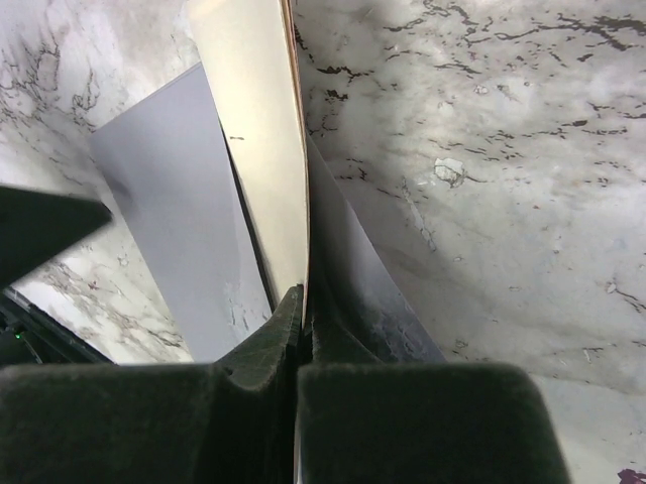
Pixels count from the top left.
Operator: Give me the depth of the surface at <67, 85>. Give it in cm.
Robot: Looks like 18.4 cm.
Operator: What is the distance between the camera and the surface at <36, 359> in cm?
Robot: Maybe 35.7 cm.
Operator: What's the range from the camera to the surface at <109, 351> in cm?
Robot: Maybe 30.2 cm.
